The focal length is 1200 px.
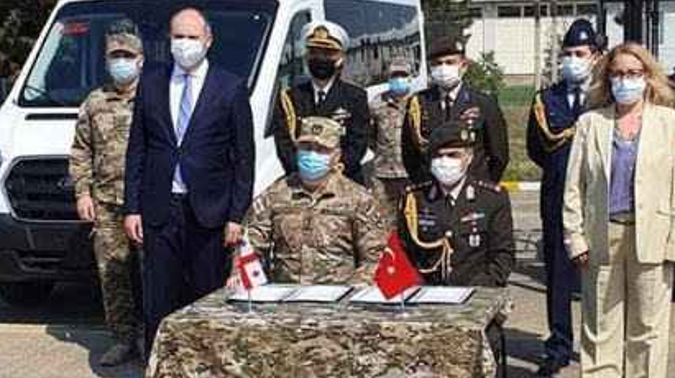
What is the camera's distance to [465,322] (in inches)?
180

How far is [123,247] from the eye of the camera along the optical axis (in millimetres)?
7140

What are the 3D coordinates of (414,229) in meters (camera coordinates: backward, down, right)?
(-5.52, 0.18, 0.35)

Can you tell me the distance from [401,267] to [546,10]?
36541 millimetres

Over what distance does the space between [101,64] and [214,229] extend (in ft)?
8.54

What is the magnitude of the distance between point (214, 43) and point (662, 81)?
3480mm

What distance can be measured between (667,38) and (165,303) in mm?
17972

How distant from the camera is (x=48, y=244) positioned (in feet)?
25.4

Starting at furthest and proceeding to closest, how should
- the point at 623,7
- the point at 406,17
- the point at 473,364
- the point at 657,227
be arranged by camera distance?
the point at 406,17 → the point at 623,7 → the point at 657,227 → the point at 473,364

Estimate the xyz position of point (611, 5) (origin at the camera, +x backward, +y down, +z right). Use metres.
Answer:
(-10.62, -1.64, 2.45)

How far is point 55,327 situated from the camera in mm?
8225

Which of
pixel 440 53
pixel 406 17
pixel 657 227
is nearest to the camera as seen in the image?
pixel 657 227

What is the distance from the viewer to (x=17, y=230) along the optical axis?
7812 mm

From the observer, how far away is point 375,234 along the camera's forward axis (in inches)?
219

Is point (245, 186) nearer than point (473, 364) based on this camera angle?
No

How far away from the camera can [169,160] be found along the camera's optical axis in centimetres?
616

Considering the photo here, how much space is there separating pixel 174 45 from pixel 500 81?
18.2 metres

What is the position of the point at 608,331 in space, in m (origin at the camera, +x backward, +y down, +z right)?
(-5.61, 0.67, 1.28)

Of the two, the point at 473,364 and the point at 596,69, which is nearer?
the point at 473,364

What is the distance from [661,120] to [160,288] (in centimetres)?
266

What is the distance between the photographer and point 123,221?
700cm

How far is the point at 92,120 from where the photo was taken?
281 inches

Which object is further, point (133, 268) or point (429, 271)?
point (133, 268)
